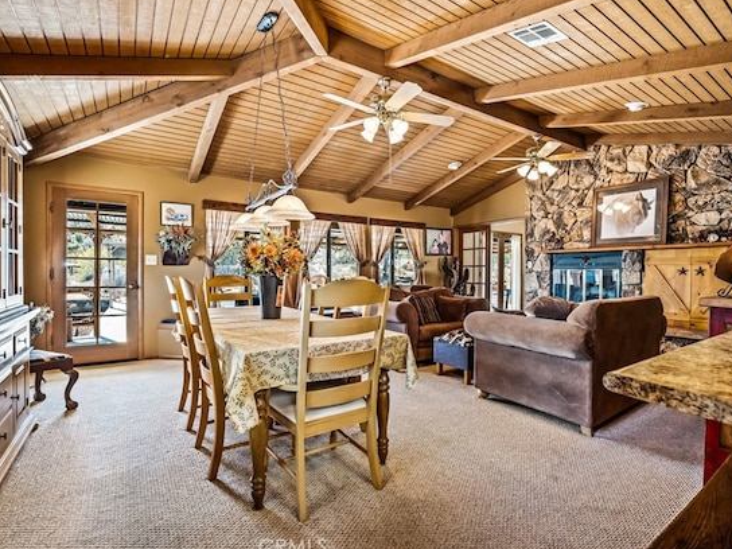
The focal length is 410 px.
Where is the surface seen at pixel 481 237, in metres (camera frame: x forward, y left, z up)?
(8.69, -2.44, 0.79)

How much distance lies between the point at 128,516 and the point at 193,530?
0.37 meters

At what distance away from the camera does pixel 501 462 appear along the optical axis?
2.57 m

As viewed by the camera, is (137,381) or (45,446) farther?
(137,381)

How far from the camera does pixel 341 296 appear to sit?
198cm

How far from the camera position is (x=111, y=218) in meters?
5.18

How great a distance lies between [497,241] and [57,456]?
27.3 feet

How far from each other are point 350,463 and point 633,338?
98.4 inches

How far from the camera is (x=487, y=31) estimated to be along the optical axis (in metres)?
2.83

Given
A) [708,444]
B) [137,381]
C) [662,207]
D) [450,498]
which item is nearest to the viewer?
[708,444]

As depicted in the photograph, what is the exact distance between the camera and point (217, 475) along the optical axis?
7.74 ft

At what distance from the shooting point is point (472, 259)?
8.86 metres

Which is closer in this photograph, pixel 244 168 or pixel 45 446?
pixel 45 446

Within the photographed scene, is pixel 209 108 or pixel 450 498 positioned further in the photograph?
pixel 209 108

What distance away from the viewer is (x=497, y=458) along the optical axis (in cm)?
262

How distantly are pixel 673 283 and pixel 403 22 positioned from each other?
5.01 metres

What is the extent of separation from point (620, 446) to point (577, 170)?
17.3ft

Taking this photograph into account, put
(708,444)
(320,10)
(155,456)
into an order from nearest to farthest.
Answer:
(708,444), (155,456), (320,10)

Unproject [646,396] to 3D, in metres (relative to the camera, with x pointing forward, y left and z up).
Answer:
(0.79, -0.54, -0.23)

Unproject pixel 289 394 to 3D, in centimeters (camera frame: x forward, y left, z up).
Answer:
(231, 43, -68)

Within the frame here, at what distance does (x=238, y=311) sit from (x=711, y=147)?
6266 millimetres

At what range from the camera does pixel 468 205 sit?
8.78 metres

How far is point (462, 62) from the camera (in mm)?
3879
